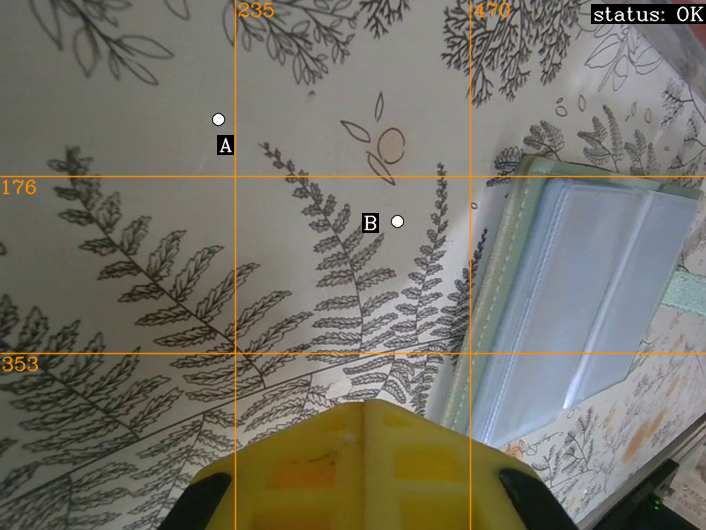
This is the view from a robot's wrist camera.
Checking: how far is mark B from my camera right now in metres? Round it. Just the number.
0.10
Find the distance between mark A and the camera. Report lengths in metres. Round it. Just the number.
0.07
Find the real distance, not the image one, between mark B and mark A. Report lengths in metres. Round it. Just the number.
0.04
